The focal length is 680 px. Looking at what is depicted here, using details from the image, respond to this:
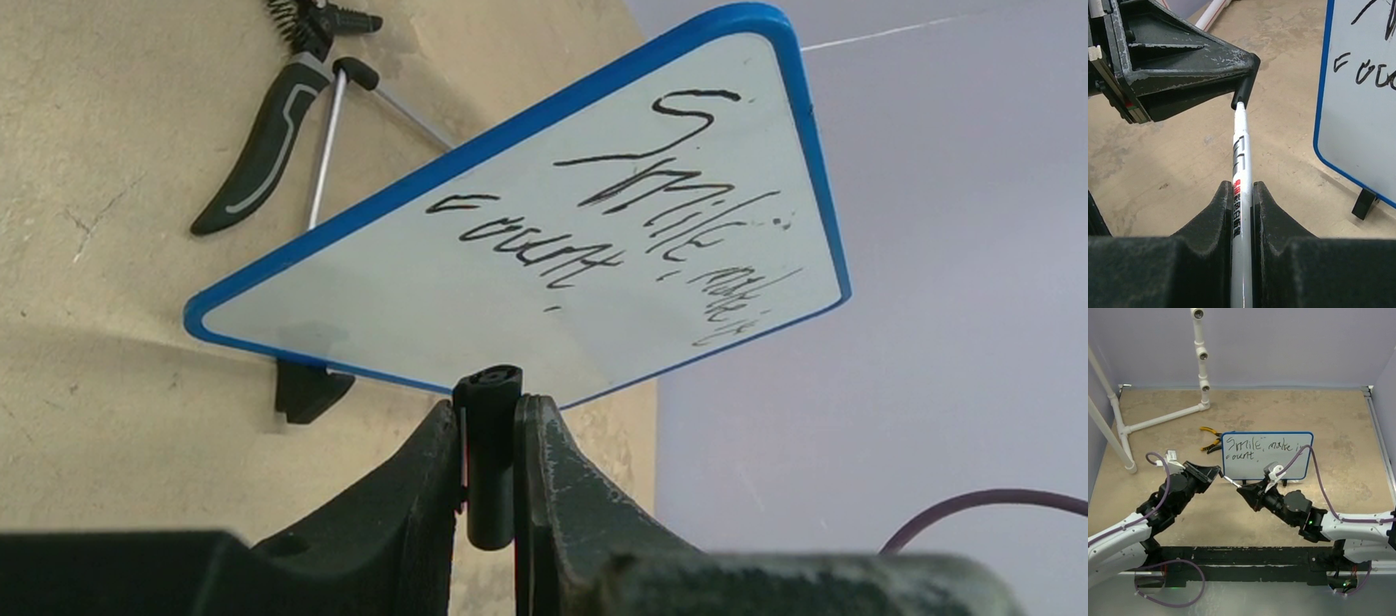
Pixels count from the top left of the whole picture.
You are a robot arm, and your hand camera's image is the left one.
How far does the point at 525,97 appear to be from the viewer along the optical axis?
516mm

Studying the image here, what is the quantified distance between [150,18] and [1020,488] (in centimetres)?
78.0

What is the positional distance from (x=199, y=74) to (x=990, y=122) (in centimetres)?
80.4

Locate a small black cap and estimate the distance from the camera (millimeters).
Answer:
(490, 449), 146 millimeters

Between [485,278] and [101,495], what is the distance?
0.481 ft

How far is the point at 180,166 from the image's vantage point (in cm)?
25.1

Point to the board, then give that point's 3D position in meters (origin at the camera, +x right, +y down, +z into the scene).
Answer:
[534,259], at (-0.004, -0.018, 0.246)

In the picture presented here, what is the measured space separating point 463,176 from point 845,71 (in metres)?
0.803

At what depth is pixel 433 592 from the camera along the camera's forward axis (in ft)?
0.284

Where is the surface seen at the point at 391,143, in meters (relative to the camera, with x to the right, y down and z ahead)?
(-0.083, -0.089, 0.366)

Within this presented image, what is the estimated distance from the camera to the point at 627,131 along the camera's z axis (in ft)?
0.612

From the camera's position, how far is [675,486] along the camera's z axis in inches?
31.65

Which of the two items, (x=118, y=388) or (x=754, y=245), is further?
(x=754, y=245)

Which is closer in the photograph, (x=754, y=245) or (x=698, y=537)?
(x=754, y=245)

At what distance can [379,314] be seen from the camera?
0.254m

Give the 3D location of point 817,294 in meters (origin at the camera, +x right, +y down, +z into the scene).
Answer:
(0.151, -0.007, 0.377)

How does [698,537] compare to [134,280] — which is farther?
[698,537]

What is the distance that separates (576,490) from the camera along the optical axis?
9.2 centimetres

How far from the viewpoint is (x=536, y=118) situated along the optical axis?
0.573 ft
